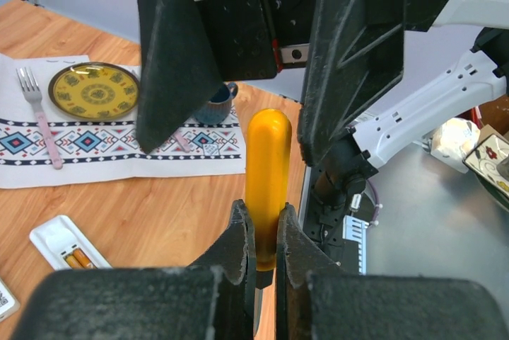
(1) How far is the screwdriver handle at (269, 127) from me, looking through this camera?
Solution: 0.110 meters.
